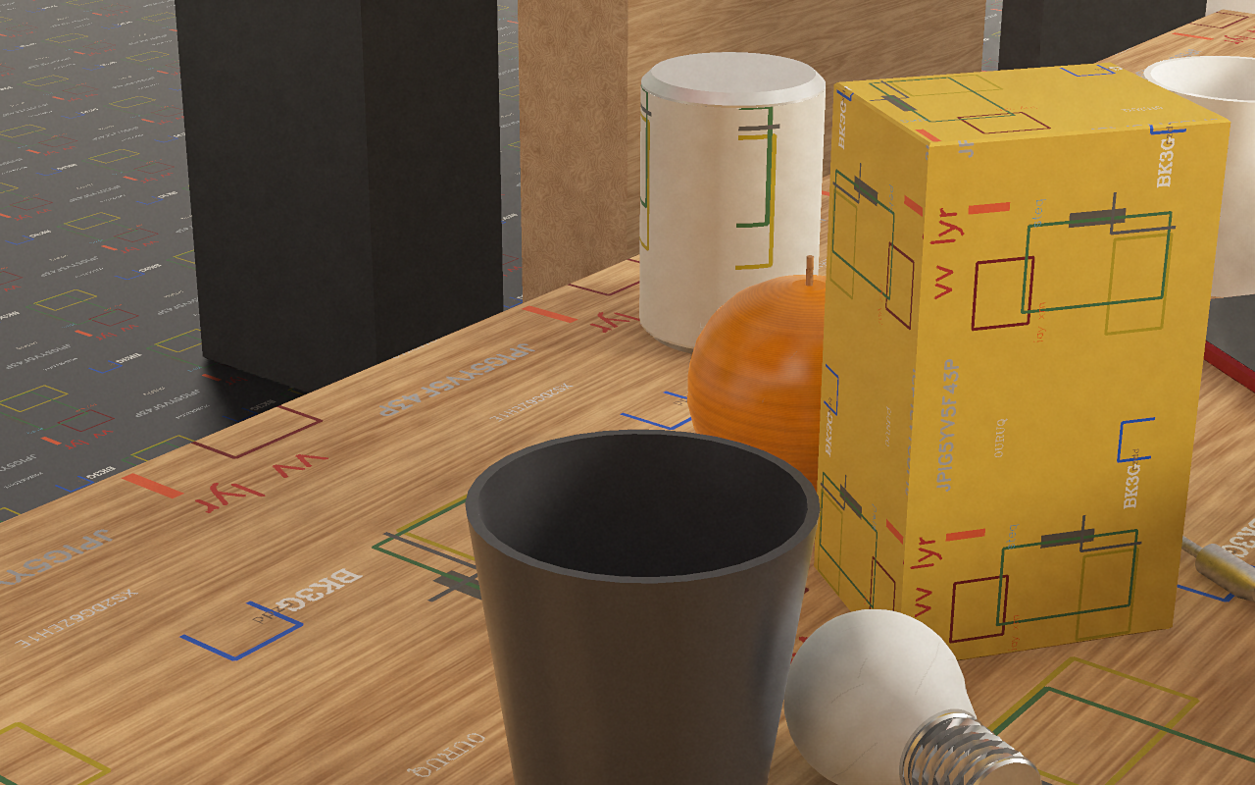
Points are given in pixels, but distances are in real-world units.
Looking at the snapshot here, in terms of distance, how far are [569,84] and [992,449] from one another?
134.2 centimetres

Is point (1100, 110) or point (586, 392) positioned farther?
point (586, 392)

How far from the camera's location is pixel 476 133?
2772 millimetres

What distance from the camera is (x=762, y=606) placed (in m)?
0.495

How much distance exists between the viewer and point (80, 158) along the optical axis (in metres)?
3.841

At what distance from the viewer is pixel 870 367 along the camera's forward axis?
62.8 cm

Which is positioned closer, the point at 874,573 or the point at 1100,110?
the point at 1100,110

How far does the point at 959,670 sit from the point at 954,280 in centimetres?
10.8

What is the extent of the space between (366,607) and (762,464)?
0.178m

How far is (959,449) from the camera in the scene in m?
0.610

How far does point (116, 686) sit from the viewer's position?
0.623 m

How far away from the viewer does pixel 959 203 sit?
1.902 feet

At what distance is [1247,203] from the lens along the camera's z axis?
91.5 centimetres

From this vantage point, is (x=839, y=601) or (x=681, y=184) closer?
(x=839, y=601)

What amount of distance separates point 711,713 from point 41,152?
3580 mm

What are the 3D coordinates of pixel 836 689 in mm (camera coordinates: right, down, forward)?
(54, 77, 550)

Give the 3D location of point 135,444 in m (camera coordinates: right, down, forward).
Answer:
(-0.618, 0.066, 2.676)
